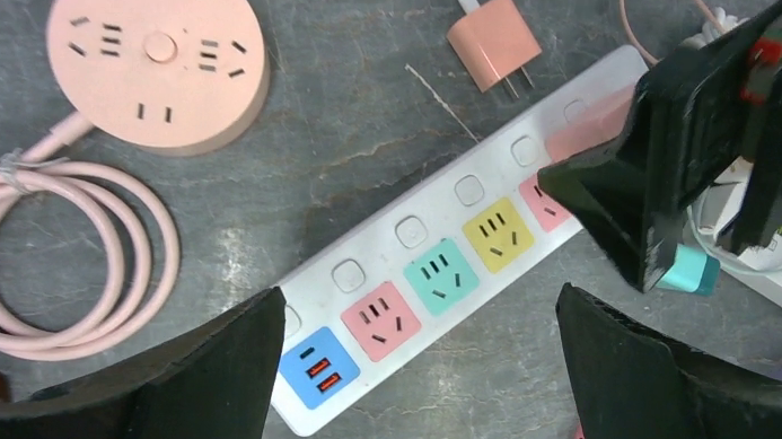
what's the side-to-side gap from the fingers to the round pink socket hub located at x=157, y=52
In m, please. Answer in JSON. Positive means right. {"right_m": -0.133}
find the forward offset of the round pink socket hub located at x=157, y=52 from the fingertips along the tool axis
In m, please. Answer in JSON. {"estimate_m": 0.146}
